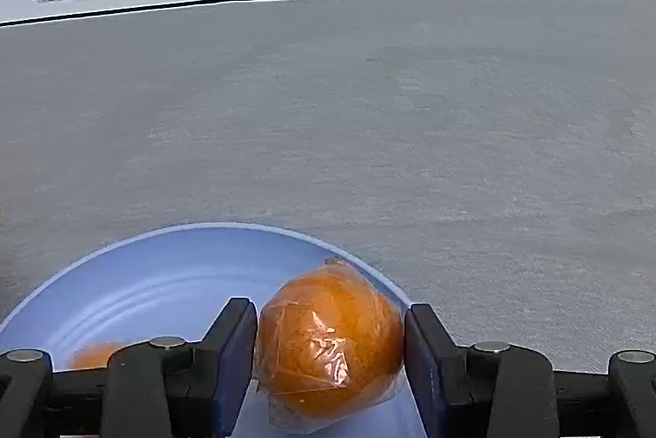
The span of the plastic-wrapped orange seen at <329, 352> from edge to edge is 3 centimetres.
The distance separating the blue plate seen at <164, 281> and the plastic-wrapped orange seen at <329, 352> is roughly 17 centimetres.
